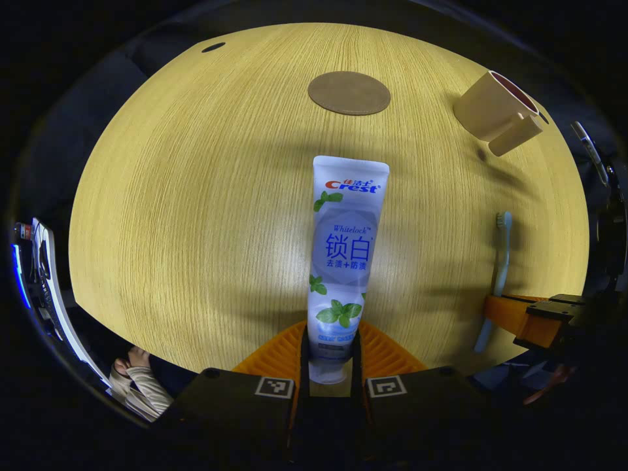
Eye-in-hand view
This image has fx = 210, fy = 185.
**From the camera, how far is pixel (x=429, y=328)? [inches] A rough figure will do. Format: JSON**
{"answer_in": 7}

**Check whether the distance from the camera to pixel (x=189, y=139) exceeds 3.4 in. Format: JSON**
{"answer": true}

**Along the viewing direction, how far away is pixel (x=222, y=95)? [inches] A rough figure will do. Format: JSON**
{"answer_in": 7}

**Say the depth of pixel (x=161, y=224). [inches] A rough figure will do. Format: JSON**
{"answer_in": 7}

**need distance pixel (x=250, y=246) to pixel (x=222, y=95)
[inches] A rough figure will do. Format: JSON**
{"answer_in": 9}

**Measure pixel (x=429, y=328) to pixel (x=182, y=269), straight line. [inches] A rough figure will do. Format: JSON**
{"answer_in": 10}

